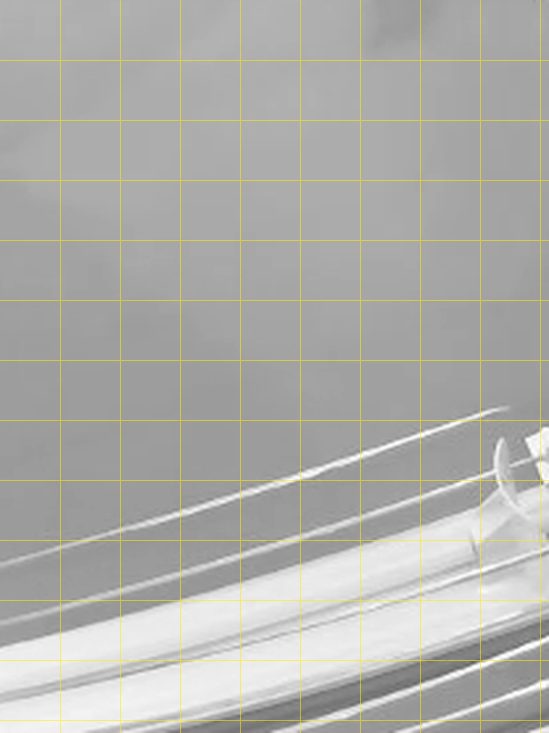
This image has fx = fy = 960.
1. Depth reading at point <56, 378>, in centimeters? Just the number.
60.9
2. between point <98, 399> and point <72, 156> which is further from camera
point <72, 156>
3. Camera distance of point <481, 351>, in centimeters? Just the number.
52.3
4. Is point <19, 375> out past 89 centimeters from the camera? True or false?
false
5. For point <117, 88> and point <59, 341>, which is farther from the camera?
point <117, 88>
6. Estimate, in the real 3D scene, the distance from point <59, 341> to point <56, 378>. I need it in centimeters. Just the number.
3.2
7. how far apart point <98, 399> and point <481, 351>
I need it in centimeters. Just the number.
23.4
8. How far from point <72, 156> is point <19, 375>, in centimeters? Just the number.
23.1
